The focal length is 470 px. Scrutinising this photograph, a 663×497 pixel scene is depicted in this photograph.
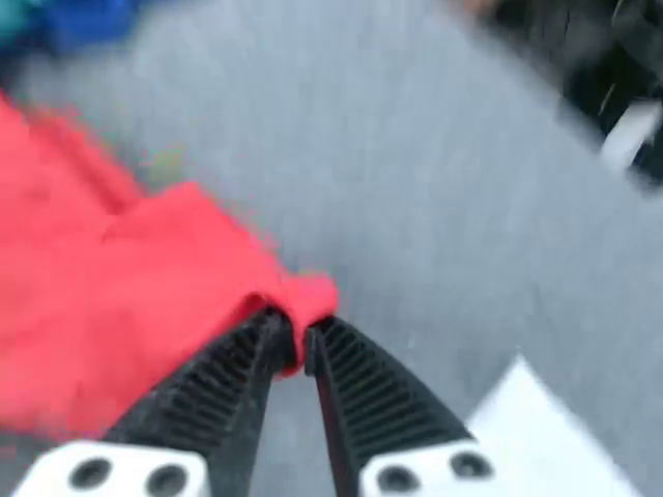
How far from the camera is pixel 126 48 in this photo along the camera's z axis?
311 millimetres

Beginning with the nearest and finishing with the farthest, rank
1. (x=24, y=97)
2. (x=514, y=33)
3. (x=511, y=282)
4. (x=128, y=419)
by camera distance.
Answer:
(x=128, y=419), (x=24, y=97), (x=511, y=282), (x=514, y=33)

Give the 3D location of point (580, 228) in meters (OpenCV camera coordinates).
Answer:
(0.195, -0.011, 0.361)

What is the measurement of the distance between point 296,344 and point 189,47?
0.263 meters

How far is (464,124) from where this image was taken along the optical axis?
13.84 inches

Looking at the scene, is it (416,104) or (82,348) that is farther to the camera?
(416,104)

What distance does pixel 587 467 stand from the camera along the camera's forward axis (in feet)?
1.053

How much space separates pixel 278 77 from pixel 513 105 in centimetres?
17.9

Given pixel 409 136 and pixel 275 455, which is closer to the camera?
pixel 275 455

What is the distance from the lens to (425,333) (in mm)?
328

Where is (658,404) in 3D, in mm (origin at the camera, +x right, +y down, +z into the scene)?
(257, 125, 362)

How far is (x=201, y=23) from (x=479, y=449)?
0.325m

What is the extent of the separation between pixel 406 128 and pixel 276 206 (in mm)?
112

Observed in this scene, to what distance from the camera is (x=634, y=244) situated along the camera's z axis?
36.8 centimetres

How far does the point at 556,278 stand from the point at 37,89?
0.380 m

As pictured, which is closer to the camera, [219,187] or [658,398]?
[219,187]

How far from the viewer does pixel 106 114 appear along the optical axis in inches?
11.97

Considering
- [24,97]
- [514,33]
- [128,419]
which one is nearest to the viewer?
[128,419]

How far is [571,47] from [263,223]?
1.163m

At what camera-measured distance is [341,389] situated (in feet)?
0.321

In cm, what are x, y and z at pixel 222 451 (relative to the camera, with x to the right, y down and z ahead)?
(-1.8, 3.6, 8.0)

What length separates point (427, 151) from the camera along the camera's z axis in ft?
1.129

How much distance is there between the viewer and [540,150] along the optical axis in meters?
0.361
